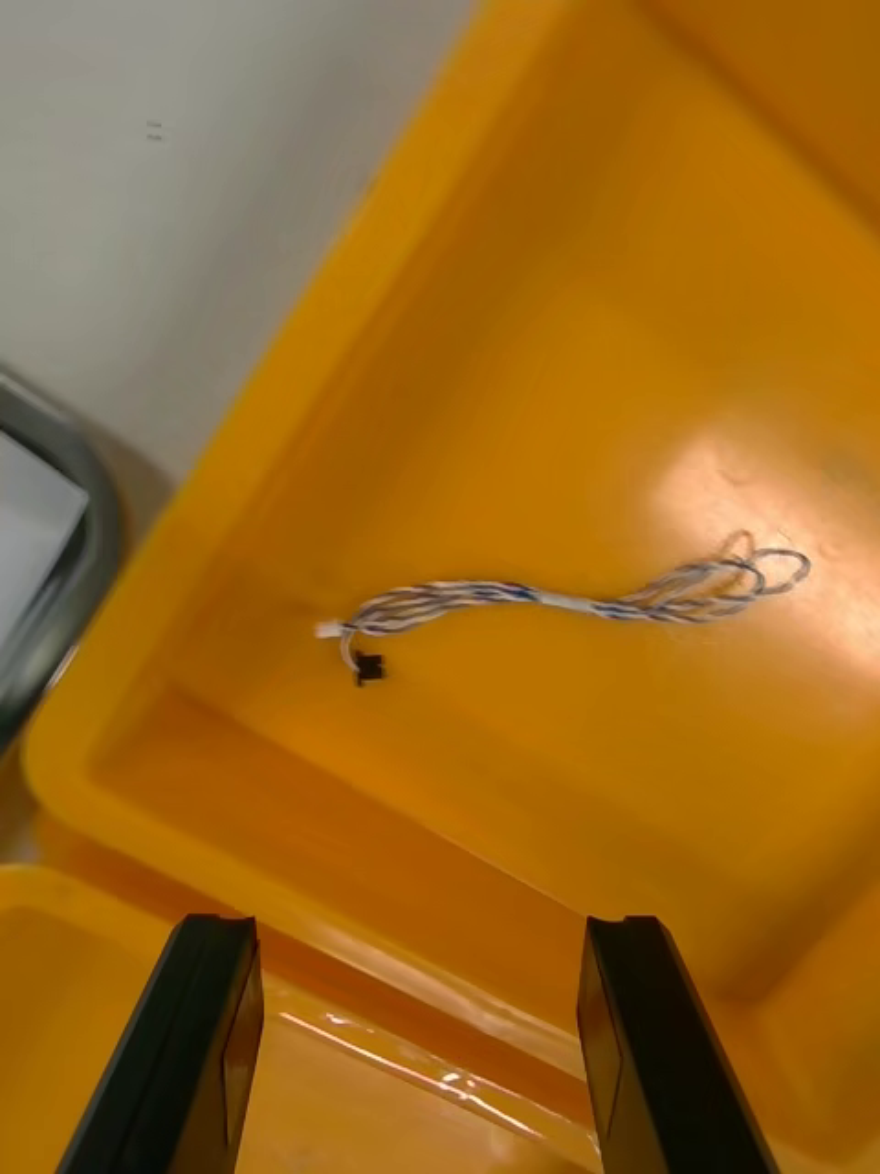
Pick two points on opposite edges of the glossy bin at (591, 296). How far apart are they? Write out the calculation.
True size ≈ 26.5 cm
Edge pixels: (453, 57), (453, 1013)
Size in the image = 1013 - 57 = 956 px
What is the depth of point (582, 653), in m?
0.271
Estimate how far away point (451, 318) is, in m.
0.236
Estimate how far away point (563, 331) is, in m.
0.239
